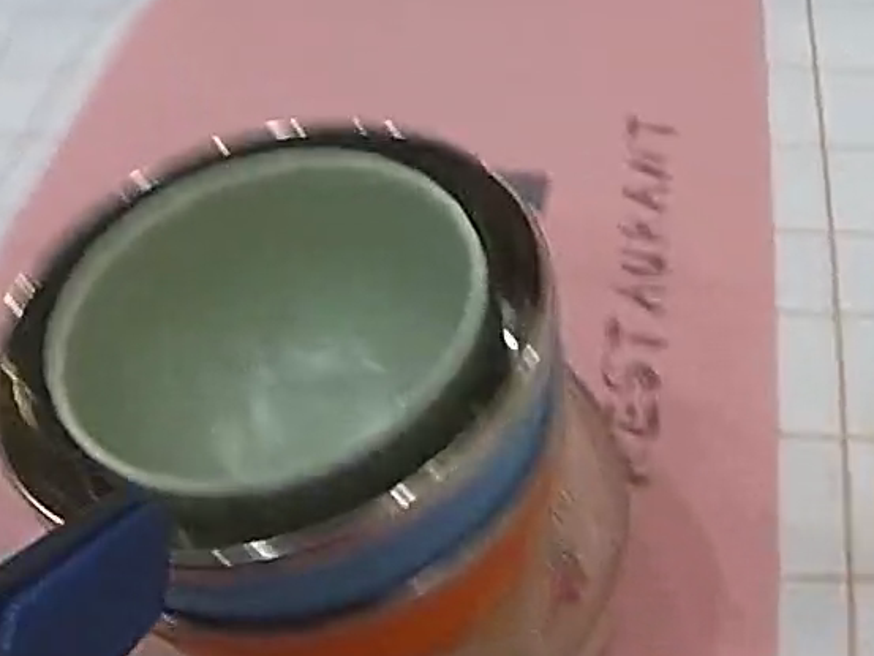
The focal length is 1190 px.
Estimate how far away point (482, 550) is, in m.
0.24
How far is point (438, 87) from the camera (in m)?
0.49
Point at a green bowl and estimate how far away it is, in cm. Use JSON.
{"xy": [271, 342], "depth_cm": 28.3}
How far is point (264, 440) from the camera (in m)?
0.27
